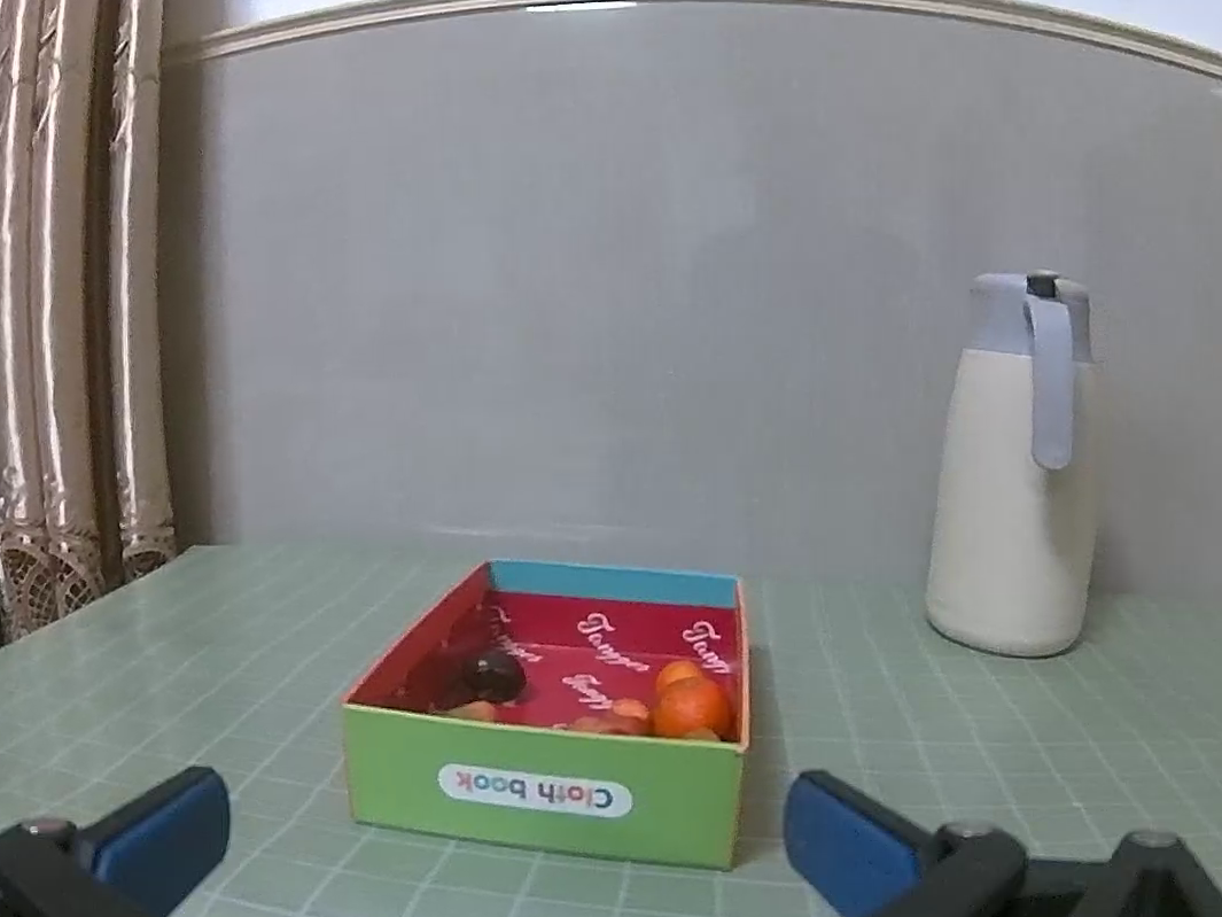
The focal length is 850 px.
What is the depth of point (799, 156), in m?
0.651
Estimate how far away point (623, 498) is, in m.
0.764
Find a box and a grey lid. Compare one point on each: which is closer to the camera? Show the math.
Box: at (588, 635), depth ~ 55.0 cm
Grey lid: at (1002, 329), depth ~ 49.0 cm
Depths: 49.0 < 55.0
Answer: grey lid
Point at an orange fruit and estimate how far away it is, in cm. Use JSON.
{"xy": [695, 702], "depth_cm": 39.7}
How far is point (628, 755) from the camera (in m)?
0.314
